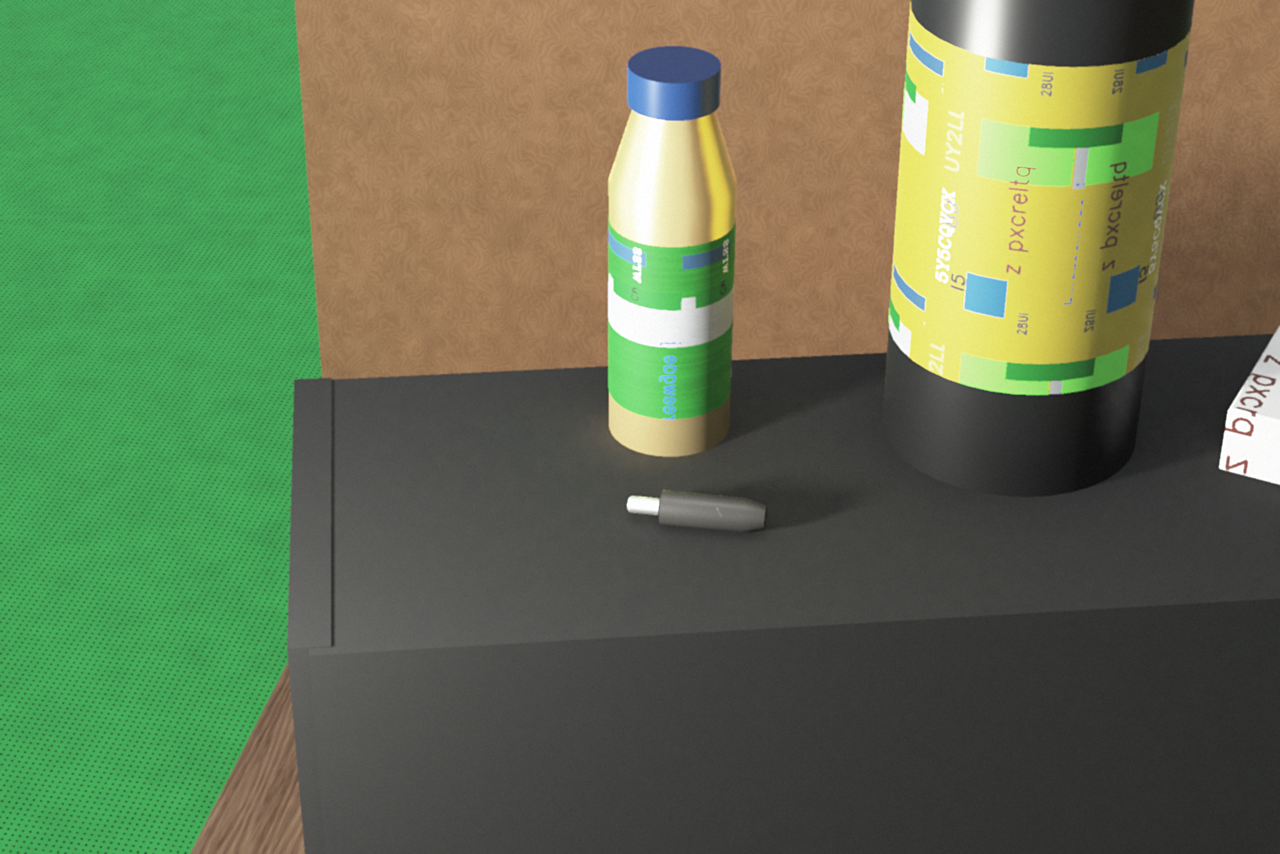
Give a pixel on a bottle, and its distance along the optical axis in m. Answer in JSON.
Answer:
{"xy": [671, 258], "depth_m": 0.798}

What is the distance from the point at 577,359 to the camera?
170.7 cm

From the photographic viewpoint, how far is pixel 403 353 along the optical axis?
1.731 m

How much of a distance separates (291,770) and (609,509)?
84.8 centimetres

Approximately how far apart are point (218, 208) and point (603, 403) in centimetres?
319.2

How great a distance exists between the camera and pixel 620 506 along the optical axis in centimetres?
81.2

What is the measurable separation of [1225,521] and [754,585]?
6.35 inches

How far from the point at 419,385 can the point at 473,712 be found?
6.26 inches

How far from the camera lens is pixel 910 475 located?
82.9 cm

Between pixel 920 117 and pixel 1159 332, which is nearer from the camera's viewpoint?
pixel 920 117

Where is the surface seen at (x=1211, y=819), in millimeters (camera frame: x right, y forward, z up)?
(191, 817, -131)

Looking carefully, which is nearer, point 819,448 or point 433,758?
point 433,758

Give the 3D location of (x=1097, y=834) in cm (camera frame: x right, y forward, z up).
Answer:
(15.2, 81.5, -13.6)

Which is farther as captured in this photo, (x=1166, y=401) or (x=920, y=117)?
(x=1166, y=401)

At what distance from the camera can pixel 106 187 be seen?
13.227 feet

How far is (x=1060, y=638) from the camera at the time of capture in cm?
76.9

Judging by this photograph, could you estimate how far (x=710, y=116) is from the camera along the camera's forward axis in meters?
0.787

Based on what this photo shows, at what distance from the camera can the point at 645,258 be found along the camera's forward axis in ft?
2.624
